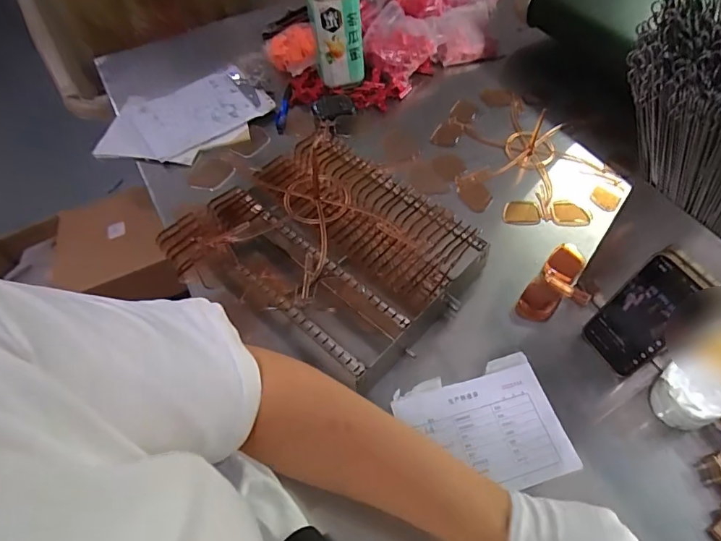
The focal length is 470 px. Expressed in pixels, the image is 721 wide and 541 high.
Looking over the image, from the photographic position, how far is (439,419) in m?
0.52

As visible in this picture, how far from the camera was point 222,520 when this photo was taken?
246mm

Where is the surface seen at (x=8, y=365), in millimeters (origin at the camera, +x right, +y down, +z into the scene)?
(-141, 38, 197)

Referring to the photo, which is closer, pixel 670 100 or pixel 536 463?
pixel 670 100

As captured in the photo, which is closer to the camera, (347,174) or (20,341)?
(20,341)

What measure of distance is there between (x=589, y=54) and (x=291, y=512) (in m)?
0.91

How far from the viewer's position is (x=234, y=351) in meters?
0.34

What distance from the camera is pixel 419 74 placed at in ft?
2.94

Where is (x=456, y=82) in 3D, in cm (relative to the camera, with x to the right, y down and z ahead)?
(19.4, -37.7, 92.4)

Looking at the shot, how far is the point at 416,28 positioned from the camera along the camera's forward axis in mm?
954

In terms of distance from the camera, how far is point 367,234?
557mm

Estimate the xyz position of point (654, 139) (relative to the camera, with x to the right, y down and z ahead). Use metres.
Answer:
(0.271, -0.120, 0.413)

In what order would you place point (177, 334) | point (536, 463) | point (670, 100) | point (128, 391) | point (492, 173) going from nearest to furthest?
point (128, 391) → point (177, 334) → point (670, 100) → point (536, 463) → point (492, 173)

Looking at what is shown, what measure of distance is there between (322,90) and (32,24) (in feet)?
2.75

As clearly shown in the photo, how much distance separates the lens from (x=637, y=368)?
523 mm

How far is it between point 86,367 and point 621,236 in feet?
1.91

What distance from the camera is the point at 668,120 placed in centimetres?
38.4

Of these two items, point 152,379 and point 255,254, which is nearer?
point 152,379

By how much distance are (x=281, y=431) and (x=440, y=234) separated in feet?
0.97

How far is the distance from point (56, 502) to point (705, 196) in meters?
0.50

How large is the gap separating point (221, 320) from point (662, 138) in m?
0.41

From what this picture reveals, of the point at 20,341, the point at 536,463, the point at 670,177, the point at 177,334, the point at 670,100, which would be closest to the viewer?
the point at 20,341

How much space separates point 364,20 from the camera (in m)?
0.91
